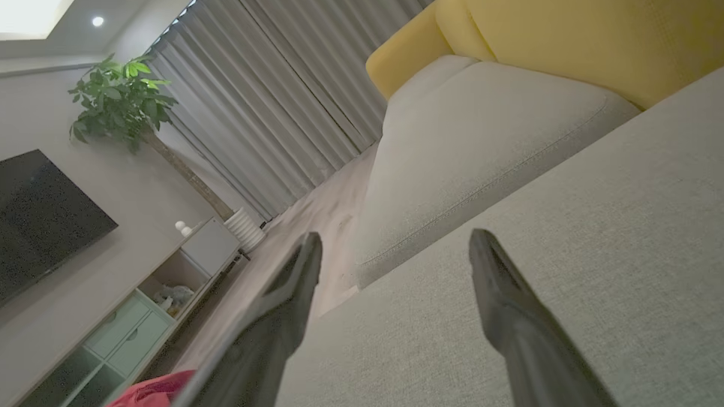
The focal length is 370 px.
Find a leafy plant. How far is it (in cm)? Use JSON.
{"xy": [124, 103], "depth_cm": 285.7}
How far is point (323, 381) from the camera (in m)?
0.37
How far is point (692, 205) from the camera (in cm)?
25.3
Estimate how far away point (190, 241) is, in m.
2.70
